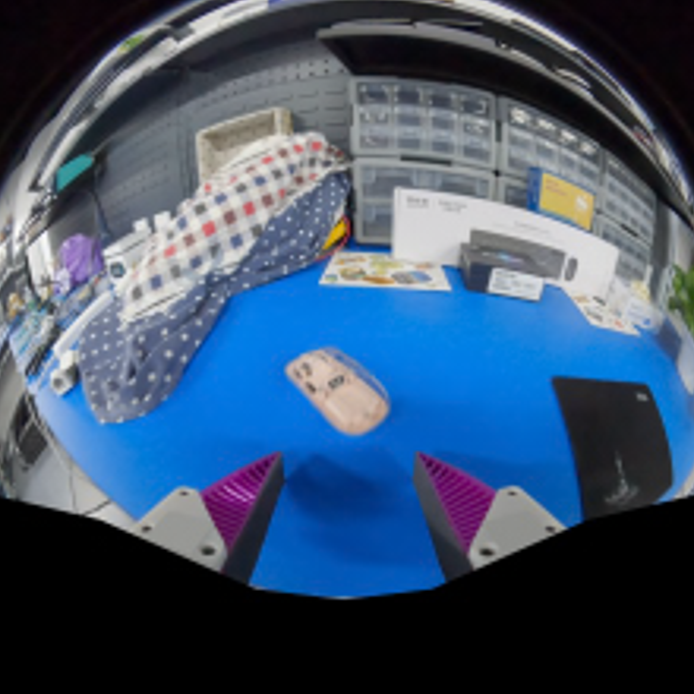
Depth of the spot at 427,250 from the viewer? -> 47.6 centimetres
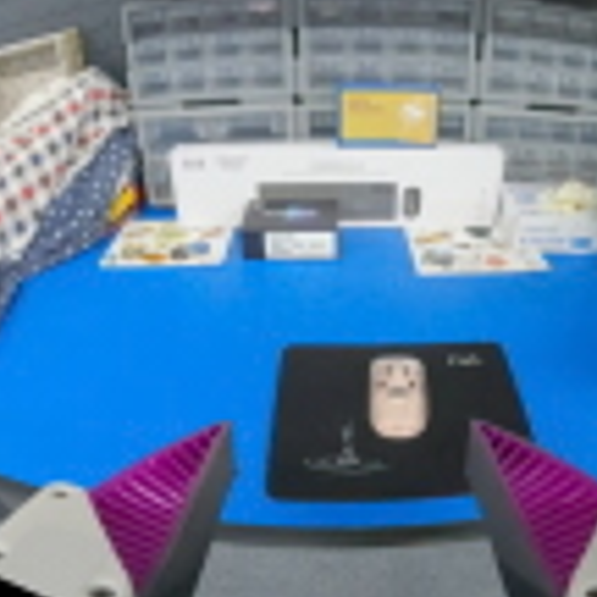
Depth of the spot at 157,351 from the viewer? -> 58.4 centimetres
